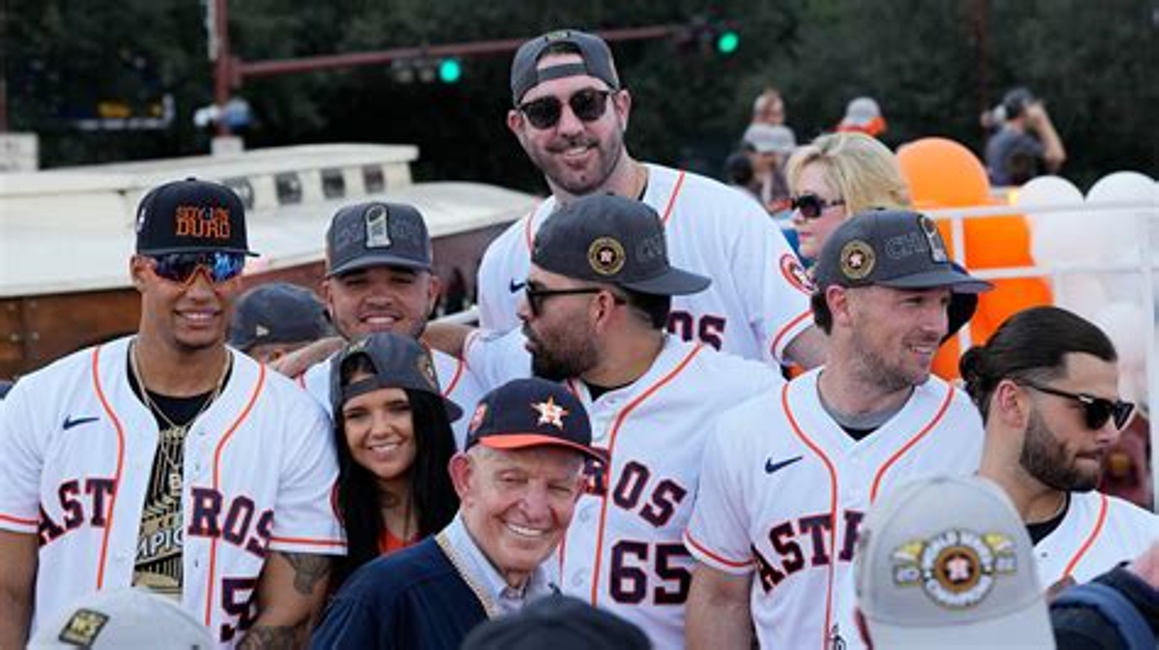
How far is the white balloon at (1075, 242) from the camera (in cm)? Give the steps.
Endpoints: (1031, 237), (1109, 237)
Actual size ≈ 31.8 cm
Size in pixels = 1109 - 1031 = 78 px
Focal length ≈ 2460 px
Depth = focal length · actual size / size in pixels = 2460 · 31.8 / 78 = 1002.9 cm
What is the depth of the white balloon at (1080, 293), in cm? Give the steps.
Endpoints: (1054, 298), (1109, 298)
Actual size ≈ 22.1 cm
Size in pixels = 1109 - 1054 = 55 px
Depth = focal length · actual size / size in pixels = 2460 · 22.1 / 55 = 988.5 cm
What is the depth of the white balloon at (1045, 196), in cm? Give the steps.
Endpoints: (1030, 227), (1082, 194)
Actual size ≈ 27.9 cm
Size in pixels = √((1082 - 1030)² + (227 - 194)²) = 62 px
Depth = focal length · actual size / size in pixels = 2460 · 27.9 / 62 = 1107.0 cm
